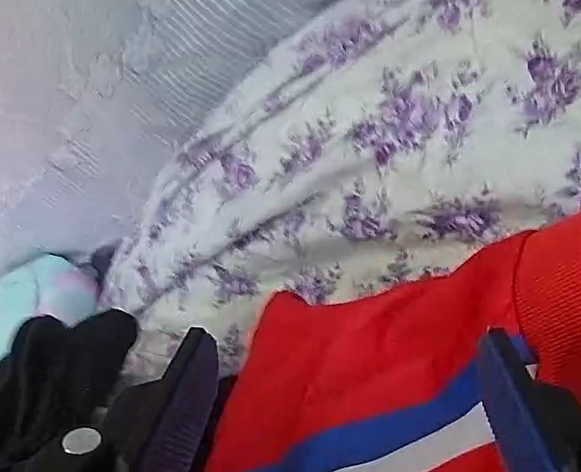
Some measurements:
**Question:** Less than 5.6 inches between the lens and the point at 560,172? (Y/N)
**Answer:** N

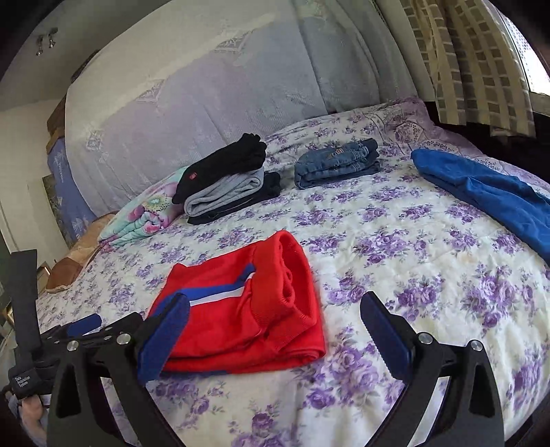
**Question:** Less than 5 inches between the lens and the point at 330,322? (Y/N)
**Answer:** N

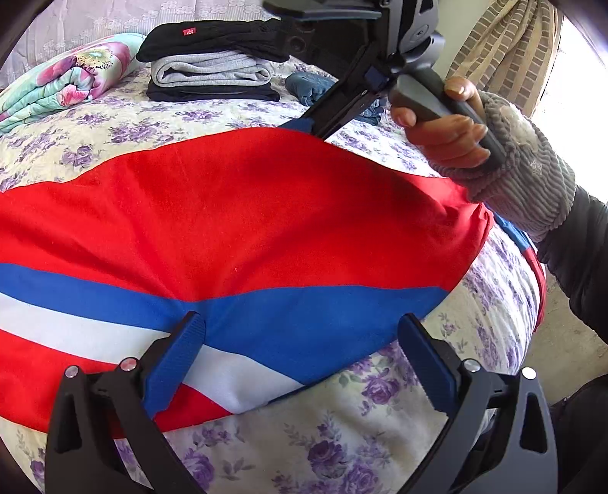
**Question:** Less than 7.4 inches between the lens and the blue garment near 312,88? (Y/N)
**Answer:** N

